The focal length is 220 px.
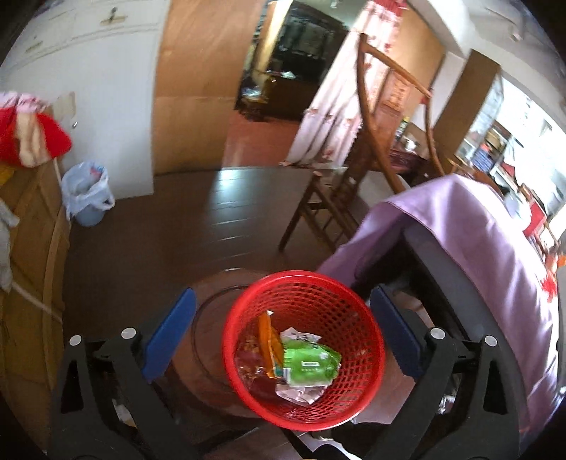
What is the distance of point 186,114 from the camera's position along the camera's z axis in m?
1.126

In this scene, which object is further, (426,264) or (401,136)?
(401,136)

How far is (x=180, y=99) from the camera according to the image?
1034 millimetres

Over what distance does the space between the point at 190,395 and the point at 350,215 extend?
0.649 meters

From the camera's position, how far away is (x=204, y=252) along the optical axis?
3.031 feet

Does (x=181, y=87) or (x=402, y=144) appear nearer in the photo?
(x=181, y=87)

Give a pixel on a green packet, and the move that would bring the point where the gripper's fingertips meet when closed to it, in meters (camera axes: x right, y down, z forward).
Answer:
(311,364), offset (0.038, 0.150, 0.116)

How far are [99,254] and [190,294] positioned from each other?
38.08 inches

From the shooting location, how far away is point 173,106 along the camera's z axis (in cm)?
103.9

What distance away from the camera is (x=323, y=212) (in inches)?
33.21

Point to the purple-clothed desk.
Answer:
(495, 248)

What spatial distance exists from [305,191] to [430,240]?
1.995 feet

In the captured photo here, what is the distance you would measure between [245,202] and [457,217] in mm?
1134

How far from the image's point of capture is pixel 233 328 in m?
0.211

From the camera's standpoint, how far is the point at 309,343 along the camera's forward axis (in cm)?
27.1

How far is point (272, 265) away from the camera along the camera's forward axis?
99.3 centimetres

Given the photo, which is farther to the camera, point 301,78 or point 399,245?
point 301,78

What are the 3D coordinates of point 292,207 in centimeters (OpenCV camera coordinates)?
(5.5, -11.8, 133.6)

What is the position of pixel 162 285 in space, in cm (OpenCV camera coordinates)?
(-47.7, 23.3, 74.5)
